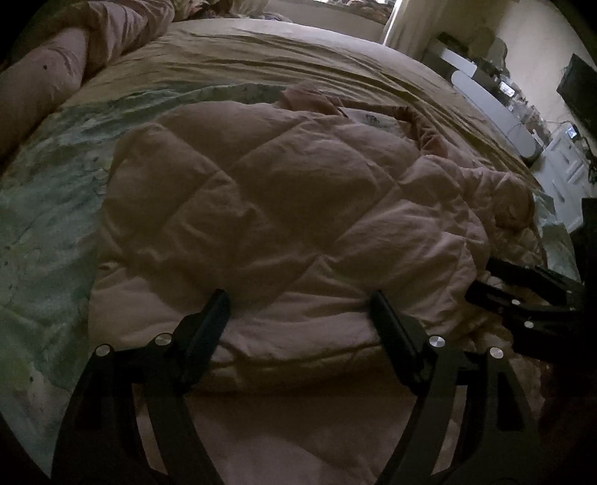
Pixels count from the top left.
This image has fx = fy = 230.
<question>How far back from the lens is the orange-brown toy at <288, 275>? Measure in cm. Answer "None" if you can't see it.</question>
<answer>None</answer>
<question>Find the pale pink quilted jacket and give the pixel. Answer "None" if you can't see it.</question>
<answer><284, 187></answer>
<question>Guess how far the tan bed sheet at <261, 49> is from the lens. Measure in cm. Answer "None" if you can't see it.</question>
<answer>Approximately 44.5 cm</answer>
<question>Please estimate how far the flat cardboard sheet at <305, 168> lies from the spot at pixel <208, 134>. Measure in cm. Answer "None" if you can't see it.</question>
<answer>None</answer>
